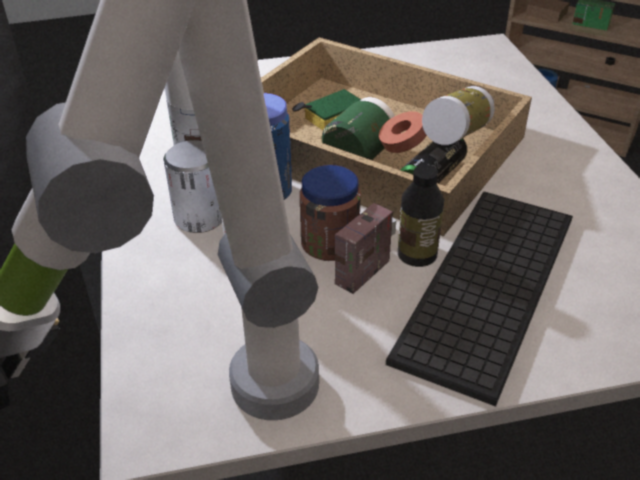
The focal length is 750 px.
Query: Please compute the straight-line distance between the bottle at pixel (457, 115) and the spot at pixel (131, 141).
(A) 2.68 metres
(B) 1.30 metres
(C) 0.63 metres
(D) 0.31 metres
Result: (C) 0.63 metres
Query: Depth to the spot at pixel (388, 58), please.
(A) 2.02 metres
(B) 1.28 metres
(C) 3.20 metres
(D) 5.07 metres
Result: (B) 1.28 metres
Query: Which one's nearer, the jar at pixel (327, 208) or the spot at pixel (21, 57)?
(A) the jar at pixel (327, 208)
(B) the spot at pixel (21, 57)
Result: (A) the jar at pixel (327, 208)
Query: Quick one: the bottle at pixel (457, 115) or the spot at pixel (145, 49), which is farther out from the camera?
(A) the bottle at pixel (457, 115)
(B) the spot at pixel (145, 49)
Result: (A) the bottle at pixel (457, 115)
